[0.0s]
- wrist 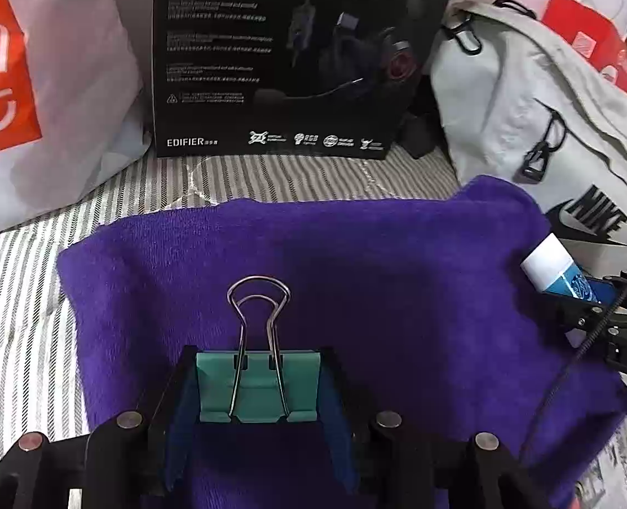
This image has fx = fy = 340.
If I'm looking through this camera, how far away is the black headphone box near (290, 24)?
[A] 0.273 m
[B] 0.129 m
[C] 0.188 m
[C]
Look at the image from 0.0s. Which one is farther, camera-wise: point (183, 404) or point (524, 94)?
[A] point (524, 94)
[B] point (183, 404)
[A]
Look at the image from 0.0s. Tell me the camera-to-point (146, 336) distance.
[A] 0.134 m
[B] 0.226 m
[A]
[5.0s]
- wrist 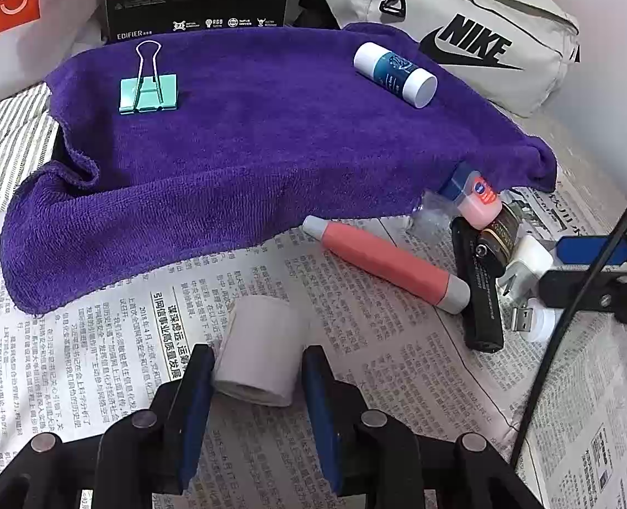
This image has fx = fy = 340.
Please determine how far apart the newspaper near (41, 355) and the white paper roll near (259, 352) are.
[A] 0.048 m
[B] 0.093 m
[B]
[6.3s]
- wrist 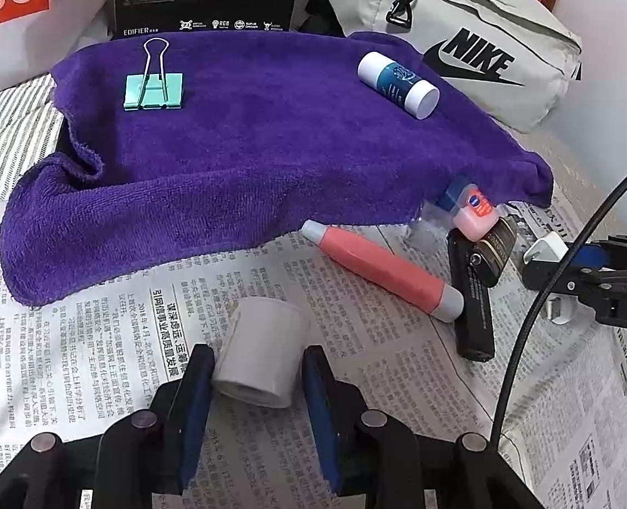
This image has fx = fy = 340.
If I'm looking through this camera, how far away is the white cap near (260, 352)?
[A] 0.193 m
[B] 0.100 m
[B]
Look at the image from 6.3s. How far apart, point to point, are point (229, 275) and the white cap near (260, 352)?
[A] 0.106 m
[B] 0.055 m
[B]
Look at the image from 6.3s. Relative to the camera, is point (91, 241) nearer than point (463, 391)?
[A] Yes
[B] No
[A]
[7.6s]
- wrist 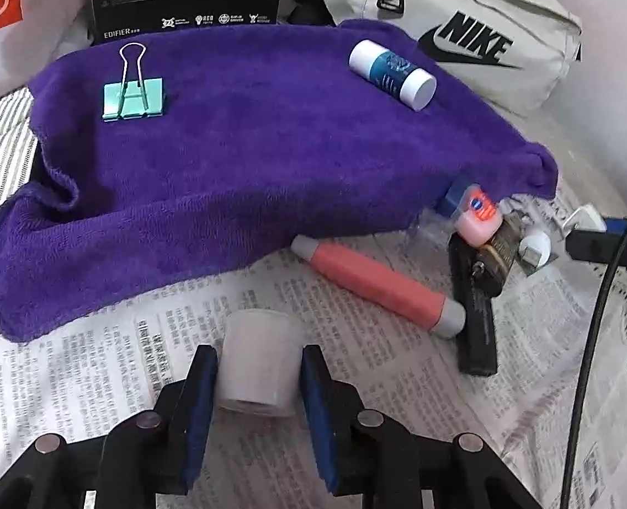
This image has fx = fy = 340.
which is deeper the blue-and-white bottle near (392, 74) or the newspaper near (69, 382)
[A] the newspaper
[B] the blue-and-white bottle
[B]
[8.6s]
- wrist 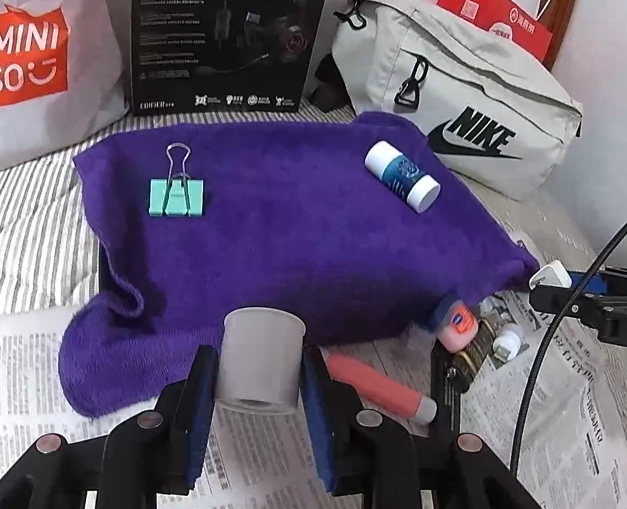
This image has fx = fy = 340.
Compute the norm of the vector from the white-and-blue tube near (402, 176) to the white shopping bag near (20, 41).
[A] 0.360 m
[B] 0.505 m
[A]
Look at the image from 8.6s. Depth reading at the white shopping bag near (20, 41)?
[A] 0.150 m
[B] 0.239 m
[A]
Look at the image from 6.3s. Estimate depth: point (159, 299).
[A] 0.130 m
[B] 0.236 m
[A]
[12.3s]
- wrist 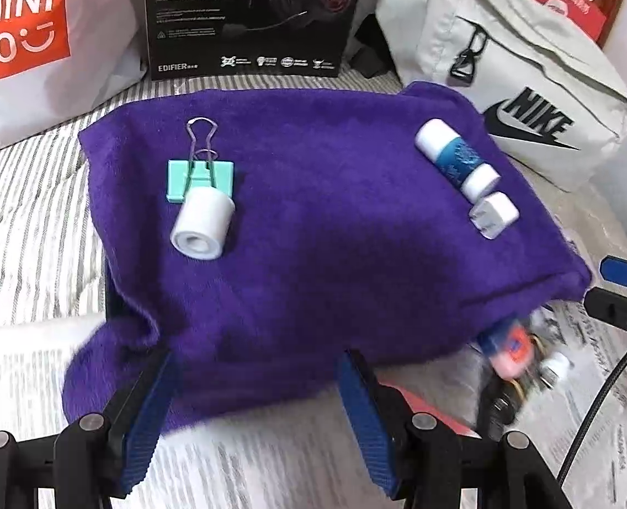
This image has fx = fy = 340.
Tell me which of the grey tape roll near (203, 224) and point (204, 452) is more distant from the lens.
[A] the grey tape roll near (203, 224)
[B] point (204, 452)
[A]
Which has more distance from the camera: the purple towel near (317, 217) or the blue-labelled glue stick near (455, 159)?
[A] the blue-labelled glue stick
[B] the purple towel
[A]
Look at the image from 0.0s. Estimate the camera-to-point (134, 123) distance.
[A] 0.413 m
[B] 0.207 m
[B]
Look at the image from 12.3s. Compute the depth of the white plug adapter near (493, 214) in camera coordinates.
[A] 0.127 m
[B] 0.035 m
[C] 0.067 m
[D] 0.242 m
[D]
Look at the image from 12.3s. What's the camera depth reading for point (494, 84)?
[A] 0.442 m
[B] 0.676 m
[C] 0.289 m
[C]
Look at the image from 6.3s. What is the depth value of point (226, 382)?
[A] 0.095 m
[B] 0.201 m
[A]
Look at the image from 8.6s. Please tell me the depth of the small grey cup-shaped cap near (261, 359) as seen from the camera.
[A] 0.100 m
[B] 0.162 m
[A]
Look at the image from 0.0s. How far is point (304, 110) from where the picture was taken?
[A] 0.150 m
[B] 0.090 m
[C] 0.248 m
[C]
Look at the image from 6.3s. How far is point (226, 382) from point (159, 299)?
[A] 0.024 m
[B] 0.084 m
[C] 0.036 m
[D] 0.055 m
[D]
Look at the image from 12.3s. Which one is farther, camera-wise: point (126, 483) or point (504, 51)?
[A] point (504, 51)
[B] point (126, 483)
[A]
